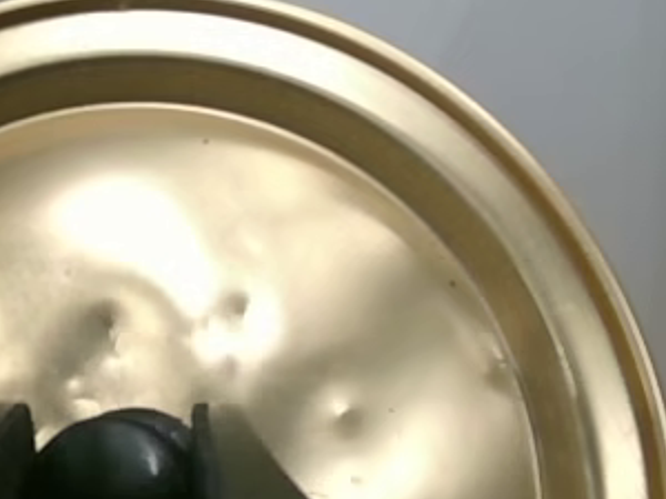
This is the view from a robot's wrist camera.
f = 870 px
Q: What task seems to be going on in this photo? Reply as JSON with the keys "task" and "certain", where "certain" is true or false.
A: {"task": "gripping or releasing a gold-coloured lid by its black knob", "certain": false}
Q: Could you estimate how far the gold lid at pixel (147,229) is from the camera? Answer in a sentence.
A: The estimated depth of the gold lid at pixel (147,229) from the camera is 14.6 centimeters.
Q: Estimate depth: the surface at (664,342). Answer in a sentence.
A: The surface at (664,342) lies at roughly 78.8 centimeters from the camera.
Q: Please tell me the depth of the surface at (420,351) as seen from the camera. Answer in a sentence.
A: The surface at (420,351) appears at a camera distance of 14.9 centimeters.
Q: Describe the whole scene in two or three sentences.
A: A round, shiny gold-coloured metal object with a raised rim and a dented surface fills most of the view. A glossy black rounded piece sits at the bottom left, between dark shapes that may be gripper fingers. The background at the upper right is plain gray.
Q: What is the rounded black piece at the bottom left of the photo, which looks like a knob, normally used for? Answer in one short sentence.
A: A knob like that is normally held to lift or move the thing it is attached to.
